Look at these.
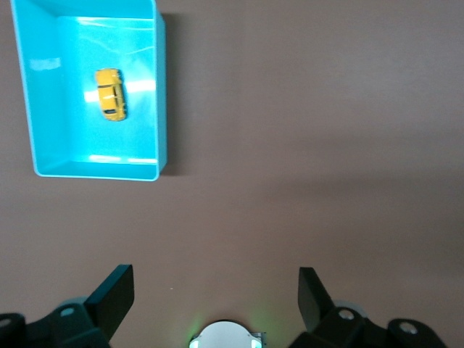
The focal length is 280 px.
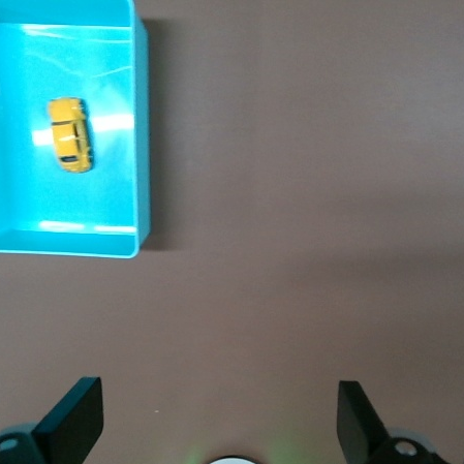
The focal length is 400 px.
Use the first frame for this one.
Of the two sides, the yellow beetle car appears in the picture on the left.
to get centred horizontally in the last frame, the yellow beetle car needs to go right.
